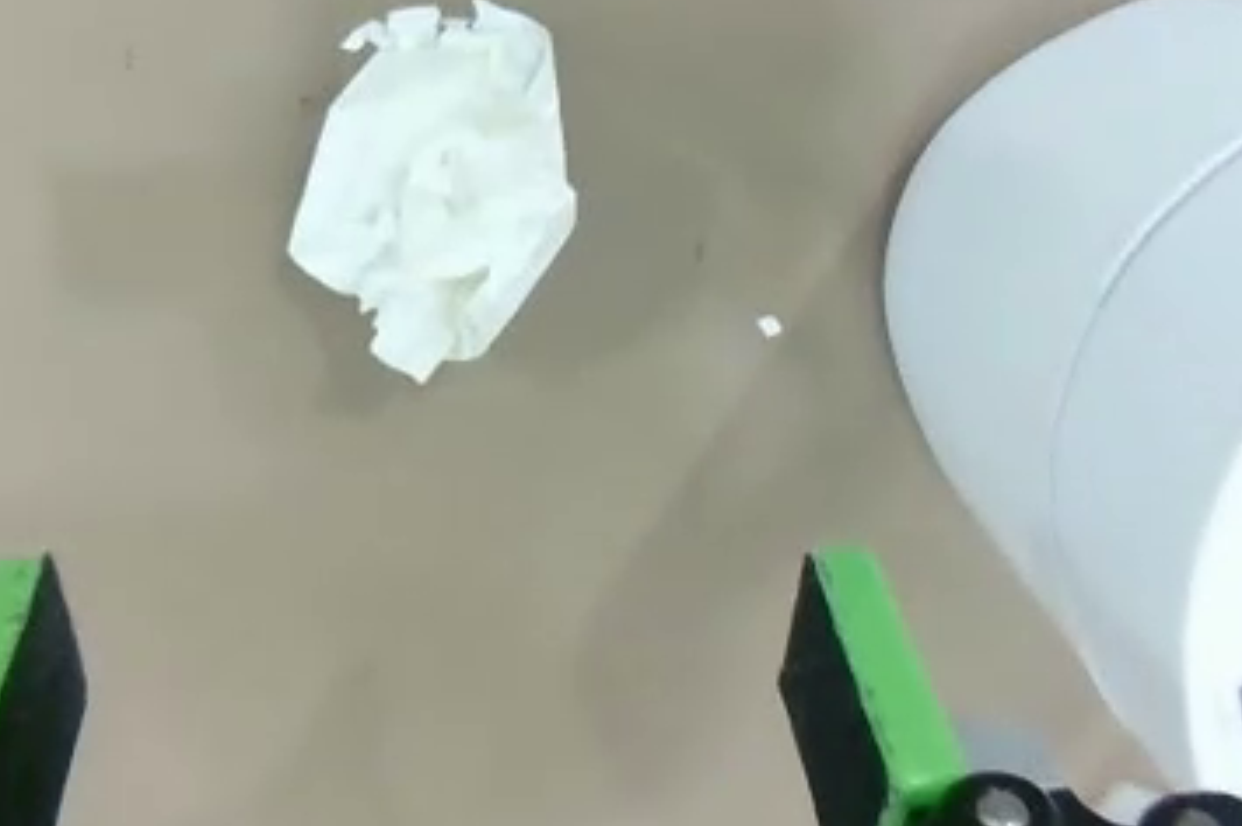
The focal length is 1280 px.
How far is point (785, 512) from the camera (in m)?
0.29
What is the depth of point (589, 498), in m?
0.29
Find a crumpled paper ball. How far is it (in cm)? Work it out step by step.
Position in the image: (435, 190)
Edges: (391, 369), (495, 6)
Apparent size = sqrt((495 - 391)**2 + (369 - 6)**2) = 378 px
Physical size ~ 7.4 cm
Distance = focal length * physical size / apparent size = 1280 * 7.4 / 378 = 25.1 cm
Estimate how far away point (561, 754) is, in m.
0.31
